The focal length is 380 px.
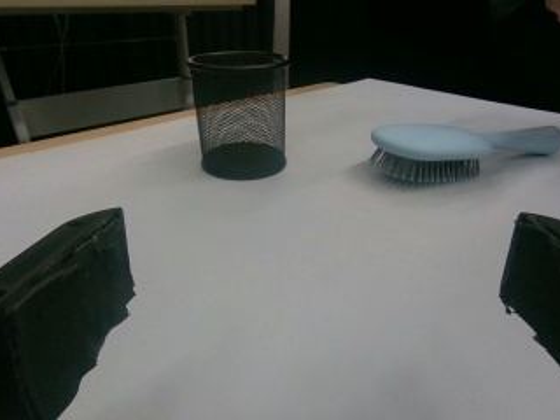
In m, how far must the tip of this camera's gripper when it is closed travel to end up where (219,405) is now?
0.09

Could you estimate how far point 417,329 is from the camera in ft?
0.64

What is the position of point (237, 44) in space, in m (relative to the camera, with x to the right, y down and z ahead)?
(-0.232, -0.895, 2.049)

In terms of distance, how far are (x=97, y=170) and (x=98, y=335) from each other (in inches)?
12.83

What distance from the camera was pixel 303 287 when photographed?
222 mm

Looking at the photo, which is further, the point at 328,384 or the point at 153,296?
the point at 153,296

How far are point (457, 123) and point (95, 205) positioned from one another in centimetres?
44.6

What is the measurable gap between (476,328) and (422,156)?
15.7 cm

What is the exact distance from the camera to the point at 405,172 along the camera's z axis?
342 mm

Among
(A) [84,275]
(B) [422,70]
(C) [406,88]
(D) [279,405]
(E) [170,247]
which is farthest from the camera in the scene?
(B) [422,70]

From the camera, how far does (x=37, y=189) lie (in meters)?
0.33

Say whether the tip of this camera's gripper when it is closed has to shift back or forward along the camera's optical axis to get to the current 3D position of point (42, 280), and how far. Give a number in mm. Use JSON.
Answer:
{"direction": "back", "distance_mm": 52}

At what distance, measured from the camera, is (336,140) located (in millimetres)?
442

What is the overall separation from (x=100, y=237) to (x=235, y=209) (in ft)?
0.73

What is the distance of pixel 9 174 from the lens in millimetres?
353

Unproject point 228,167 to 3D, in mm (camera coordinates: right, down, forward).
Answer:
(-46, -39, 342)

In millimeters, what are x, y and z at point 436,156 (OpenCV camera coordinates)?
(129, -44, 313)

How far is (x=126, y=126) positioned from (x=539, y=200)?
1.623 ft

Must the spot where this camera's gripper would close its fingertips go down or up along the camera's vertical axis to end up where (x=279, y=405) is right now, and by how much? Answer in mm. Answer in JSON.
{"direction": "down", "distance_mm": 74}

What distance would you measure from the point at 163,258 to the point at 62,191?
14.5 cm

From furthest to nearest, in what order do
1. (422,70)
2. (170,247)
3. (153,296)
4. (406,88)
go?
1. (422,70)
2. (406,88)
3. (170,247)
4. (153,296)

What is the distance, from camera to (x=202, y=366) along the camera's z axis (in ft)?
0.57

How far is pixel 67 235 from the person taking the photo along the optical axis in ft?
0.24

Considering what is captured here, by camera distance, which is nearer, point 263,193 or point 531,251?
point 531,251

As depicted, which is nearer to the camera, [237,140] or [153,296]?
[153,296]

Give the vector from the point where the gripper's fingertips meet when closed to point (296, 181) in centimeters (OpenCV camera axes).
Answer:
(0.5, -3.4, 23.2)

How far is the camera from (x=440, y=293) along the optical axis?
8.62 inches
